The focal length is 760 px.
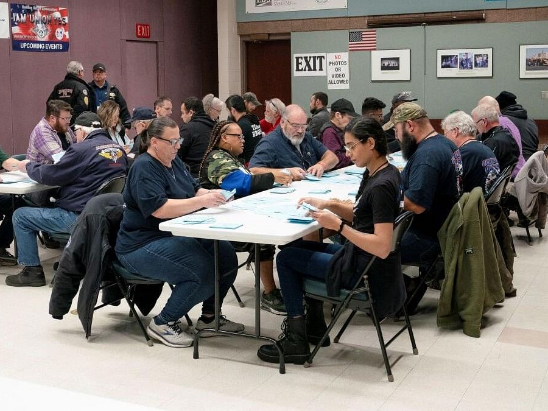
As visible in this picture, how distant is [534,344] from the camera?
4.26 meters

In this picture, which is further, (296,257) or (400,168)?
(400,168)

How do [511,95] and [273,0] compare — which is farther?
[273,0]

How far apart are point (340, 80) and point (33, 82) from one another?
490 centimetres

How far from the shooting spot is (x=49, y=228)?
5397 millimetres

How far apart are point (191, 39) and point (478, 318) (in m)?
10.0

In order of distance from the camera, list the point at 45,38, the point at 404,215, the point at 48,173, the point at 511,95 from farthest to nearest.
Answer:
the point at 45,38
the point at 511,95
the point at 48,173
the point at 404,215

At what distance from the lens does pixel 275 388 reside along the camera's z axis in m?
3.64

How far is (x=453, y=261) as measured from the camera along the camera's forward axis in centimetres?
437

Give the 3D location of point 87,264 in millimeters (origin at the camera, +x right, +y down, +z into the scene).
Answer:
(-1034, 328, 4217)

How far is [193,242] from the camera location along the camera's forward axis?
13.7 feet

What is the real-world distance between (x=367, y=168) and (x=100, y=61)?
8.39m

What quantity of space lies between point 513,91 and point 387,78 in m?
1.91

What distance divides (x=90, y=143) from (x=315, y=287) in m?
2.27

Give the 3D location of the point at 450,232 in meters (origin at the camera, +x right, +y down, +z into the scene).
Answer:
(1.00, 0.15, 4.35)

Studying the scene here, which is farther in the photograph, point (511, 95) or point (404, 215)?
point (511, 95)

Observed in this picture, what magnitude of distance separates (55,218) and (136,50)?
24.0 ft

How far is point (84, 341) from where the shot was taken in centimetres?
432

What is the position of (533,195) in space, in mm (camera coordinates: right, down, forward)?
(2249, -90, 6702)

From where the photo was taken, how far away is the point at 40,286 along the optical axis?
551 centimetres

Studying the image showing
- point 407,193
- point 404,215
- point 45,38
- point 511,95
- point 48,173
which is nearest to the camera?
point 404,215

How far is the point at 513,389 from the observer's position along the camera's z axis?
143 inches

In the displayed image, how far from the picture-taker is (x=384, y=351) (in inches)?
148
